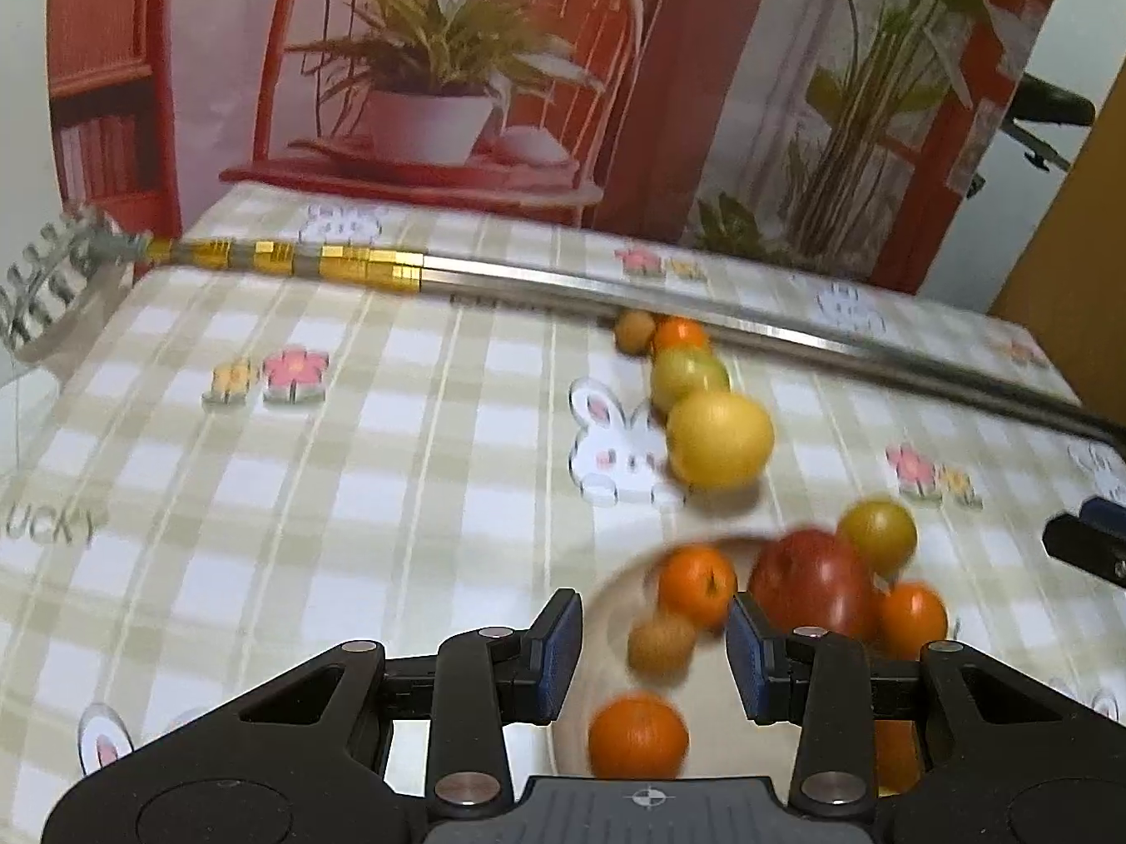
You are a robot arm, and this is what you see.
Input: Held at the same distance in front of a wrist camera, which would block less of the view, the small brown fruit located at x=662, y=645 or the large yellow fruit located at x=717, y=438?
Output: the small brown fruit
Input: Which of the large yellow fruit located at x=717, y=438 or the small brown fruit located at x=662, y=645 survives longer if the picture is cropped downward from its top?
Output: the small brown fruit
Input: If the photo were a map with north at the top, would the small brown fruit located at x=662, y=645 be south of the large yellow fruit located at x=717, y=438?
Output: yes
Input: To slip past the yellow-green fruit located at x=876, y=533 without contact, should the gripper travel along the right or left part of the frame?
Output: left
Input: Suppose the left side of the image were blacked out. Would the yellow-green fruit located at x=876, y=533 be hidden?
Output: no
Input: If you stood behind the camera looking the way it points, which hand would be on the side of the red apple: right or left?
Output: right
